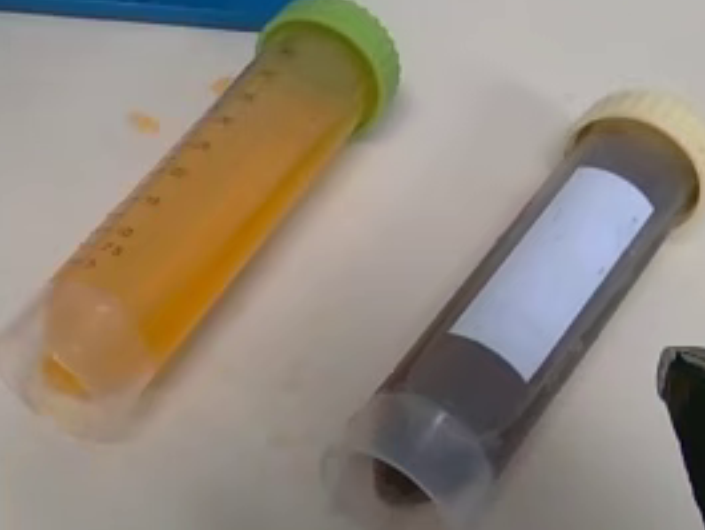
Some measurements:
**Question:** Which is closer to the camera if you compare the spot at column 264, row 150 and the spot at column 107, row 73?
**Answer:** The spot at column 264, row 150.

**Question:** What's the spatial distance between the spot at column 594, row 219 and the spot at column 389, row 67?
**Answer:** About 63 millimetres.

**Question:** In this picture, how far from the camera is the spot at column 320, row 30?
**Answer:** About 250 millimetres.

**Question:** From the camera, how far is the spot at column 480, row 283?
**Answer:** About 216 millimetres.

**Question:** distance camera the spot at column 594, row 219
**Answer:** About 231 millimetres.

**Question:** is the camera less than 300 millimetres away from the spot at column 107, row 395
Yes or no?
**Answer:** Yes.

